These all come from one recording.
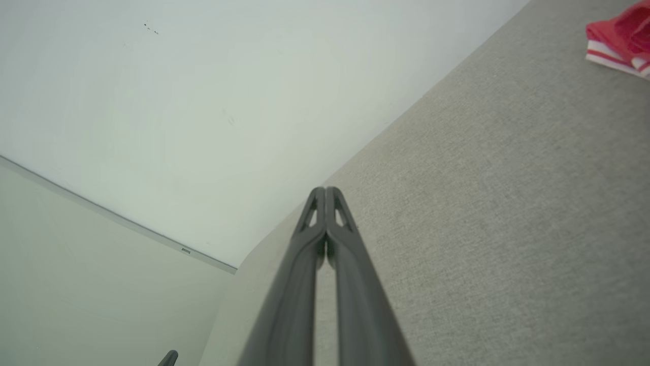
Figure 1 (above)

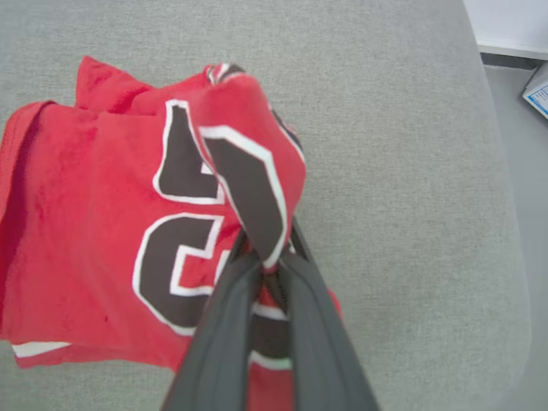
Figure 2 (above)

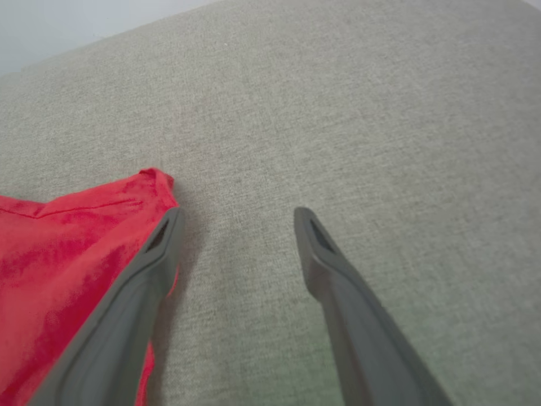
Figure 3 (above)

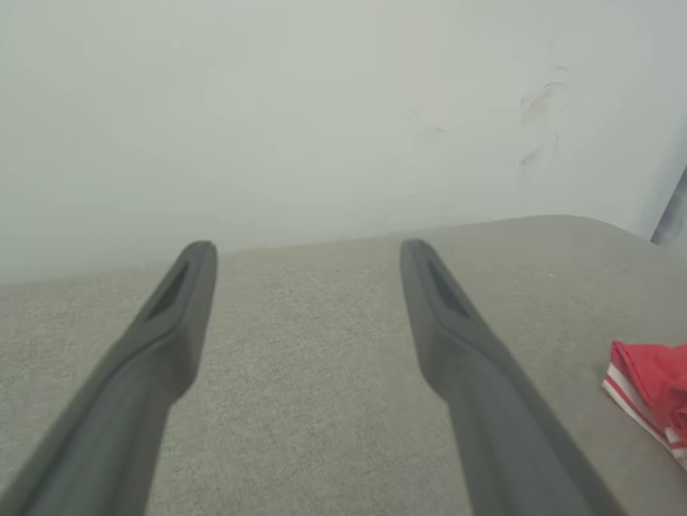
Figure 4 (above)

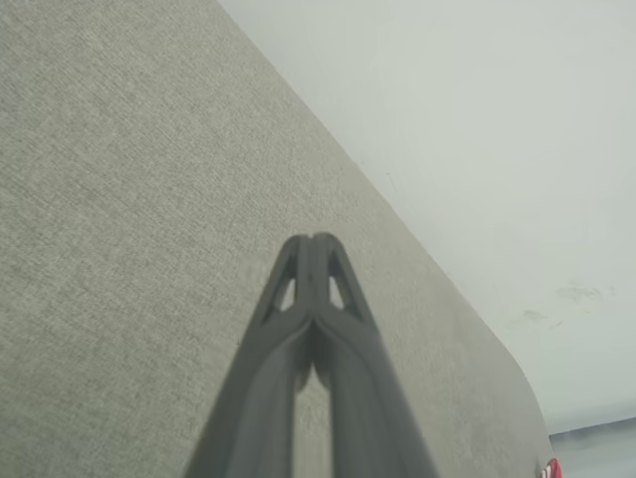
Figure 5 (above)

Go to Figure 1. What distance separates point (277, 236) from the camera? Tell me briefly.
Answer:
The camera is 63.0 cm from point (277, 236).
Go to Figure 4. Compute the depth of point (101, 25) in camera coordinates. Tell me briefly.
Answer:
Its depth is about 42.4 cm.
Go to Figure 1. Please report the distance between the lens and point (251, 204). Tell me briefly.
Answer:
88.8 cm, roughly.
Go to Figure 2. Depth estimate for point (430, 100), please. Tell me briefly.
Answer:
25.1 cm or so.
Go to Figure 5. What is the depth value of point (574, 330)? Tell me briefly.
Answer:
The depth is 92.2 cm.
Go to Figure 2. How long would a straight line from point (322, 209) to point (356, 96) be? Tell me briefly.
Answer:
Roughly 10.6 cm in a straight line.
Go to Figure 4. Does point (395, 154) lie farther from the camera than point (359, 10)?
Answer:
yes
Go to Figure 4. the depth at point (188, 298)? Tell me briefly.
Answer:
It's about 8.4 cm away.
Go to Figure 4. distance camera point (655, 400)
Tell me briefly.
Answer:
Point (655, 400) sits about 29.2 cm away.
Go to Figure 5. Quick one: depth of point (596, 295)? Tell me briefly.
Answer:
Depth: 85.1 cm.
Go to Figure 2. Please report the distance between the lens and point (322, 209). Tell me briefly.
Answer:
Point (322, 209) sits about 21.4 cm away.
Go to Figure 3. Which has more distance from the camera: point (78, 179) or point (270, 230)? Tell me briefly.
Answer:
Point (78, 179), by depth.
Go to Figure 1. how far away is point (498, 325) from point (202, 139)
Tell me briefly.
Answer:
Close to 78.4 cm.
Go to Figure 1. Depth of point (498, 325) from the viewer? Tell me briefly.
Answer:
It's about 15.8 cm away.
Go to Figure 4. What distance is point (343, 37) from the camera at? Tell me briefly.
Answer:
Roughly 53.7 cm from the viewpoint.
